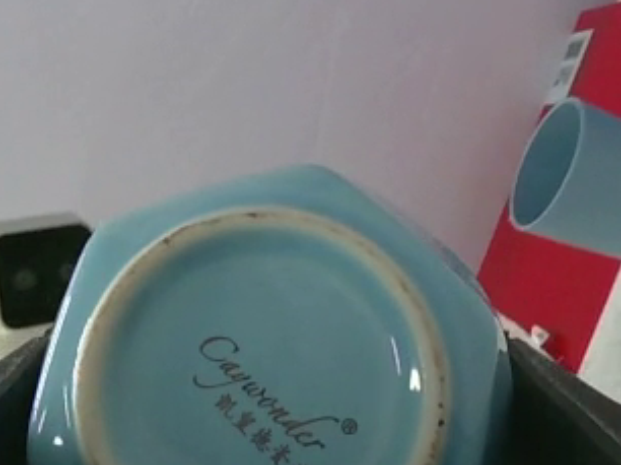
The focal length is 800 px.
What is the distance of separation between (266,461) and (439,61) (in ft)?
2.29

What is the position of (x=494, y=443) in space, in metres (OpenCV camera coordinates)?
(0.024, 0.028, 0.105)

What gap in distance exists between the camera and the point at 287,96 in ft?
2.45

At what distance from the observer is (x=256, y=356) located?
0.10 m

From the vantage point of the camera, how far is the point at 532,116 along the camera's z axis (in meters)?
0.77

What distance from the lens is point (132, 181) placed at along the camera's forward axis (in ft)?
2.44

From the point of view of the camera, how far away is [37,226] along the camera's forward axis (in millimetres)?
328

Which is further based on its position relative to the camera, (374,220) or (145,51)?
(145,51)

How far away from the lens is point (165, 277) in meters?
0.10

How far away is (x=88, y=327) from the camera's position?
0.10m

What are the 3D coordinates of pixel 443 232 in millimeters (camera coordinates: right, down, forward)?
(129, 0, 777)

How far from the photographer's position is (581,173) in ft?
1.34

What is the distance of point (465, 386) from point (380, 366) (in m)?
0.01

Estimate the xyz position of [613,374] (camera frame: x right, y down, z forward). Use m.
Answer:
(0.190, 0.089, 0.499)

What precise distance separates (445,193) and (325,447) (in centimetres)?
69.1

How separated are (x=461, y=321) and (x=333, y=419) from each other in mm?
20

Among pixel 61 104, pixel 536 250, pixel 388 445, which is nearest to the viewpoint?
pixel 388 445

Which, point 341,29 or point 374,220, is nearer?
point 374,220

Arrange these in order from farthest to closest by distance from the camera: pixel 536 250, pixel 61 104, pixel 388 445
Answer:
pixel 61 104 → pixel 536 250 → pixel 388 445

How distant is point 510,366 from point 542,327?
1.692 ft

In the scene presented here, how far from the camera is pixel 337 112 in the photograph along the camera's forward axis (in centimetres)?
75.2

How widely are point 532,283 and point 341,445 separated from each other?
23.37 inches
